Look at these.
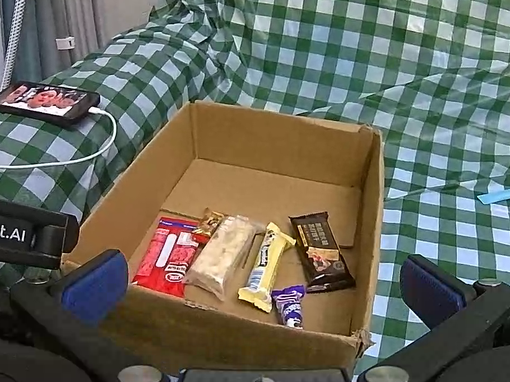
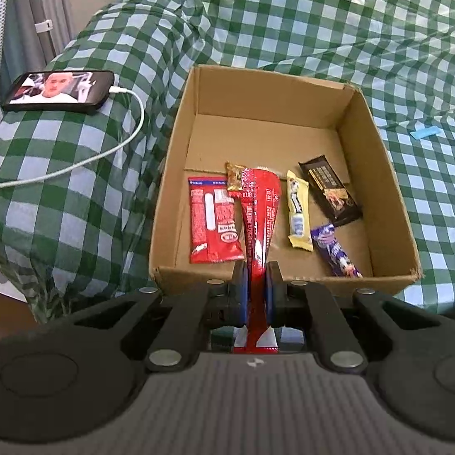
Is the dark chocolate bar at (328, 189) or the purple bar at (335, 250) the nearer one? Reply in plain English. Should be the purple bar.
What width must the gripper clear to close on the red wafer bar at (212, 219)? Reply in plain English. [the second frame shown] About 0.054 meters, judging by the image.
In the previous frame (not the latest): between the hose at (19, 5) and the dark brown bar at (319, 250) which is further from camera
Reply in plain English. The hose sits farther back.
